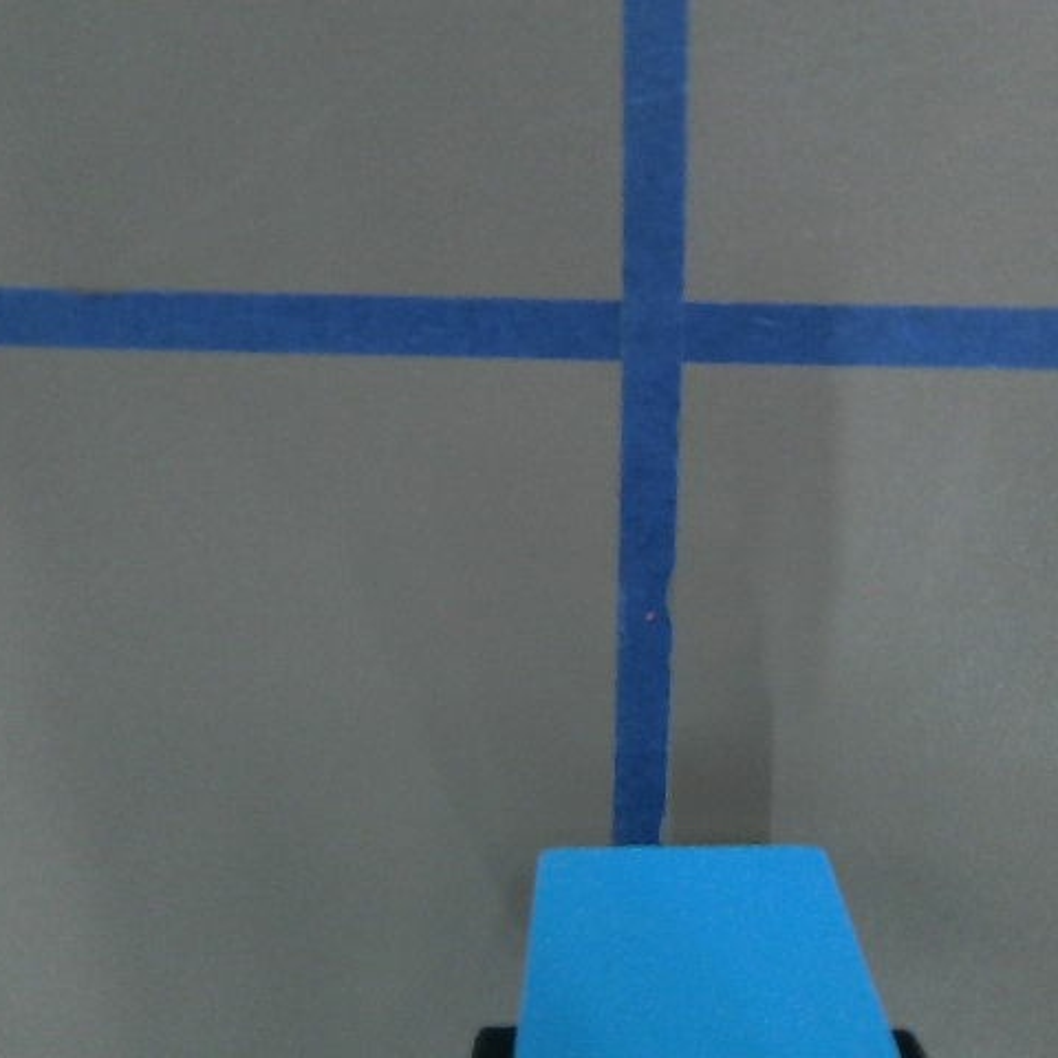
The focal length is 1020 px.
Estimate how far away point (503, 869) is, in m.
0.198
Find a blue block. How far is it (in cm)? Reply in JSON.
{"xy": [666, 953], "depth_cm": 14.2}
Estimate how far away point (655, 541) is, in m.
0.179
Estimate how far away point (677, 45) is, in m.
0.157
